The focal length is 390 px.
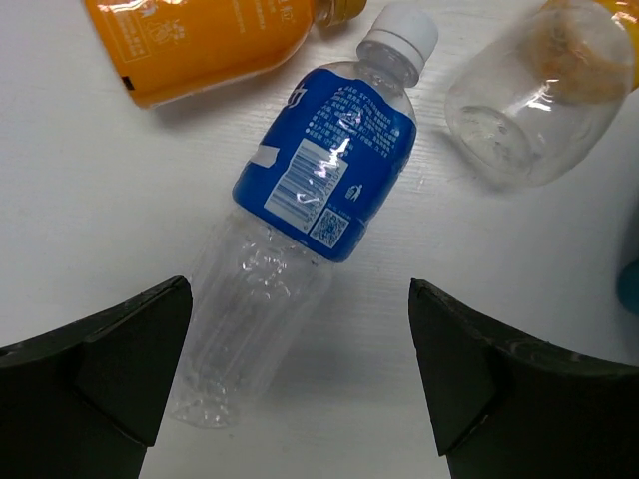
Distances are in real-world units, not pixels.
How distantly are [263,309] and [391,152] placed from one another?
4.61 inches

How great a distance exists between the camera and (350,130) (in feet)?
0.507

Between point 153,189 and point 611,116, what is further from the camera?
point 153,189

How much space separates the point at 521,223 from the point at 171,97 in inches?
7.58

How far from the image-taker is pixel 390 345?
23.0 centimetres

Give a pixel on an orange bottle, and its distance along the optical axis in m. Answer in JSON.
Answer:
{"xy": [210, 40], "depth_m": 0.152}

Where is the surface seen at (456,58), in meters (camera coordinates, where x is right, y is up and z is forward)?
(0.077, 0.098, 0.206)

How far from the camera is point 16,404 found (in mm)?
63

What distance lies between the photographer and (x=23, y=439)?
0.216ft

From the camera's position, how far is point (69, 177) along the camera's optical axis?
0.217 meters

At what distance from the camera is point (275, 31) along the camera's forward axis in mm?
162

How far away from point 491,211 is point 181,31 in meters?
0.177

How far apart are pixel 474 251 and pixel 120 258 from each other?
20.2 cm

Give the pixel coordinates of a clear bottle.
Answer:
(539,90)

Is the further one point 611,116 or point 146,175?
point 146,175

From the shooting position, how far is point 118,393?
95 millimetres

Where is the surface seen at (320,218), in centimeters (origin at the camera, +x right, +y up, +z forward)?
(0.4, 1.0, 15.7)

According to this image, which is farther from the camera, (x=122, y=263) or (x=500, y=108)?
(x=122, y=263)

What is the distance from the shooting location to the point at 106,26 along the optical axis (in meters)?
0.139
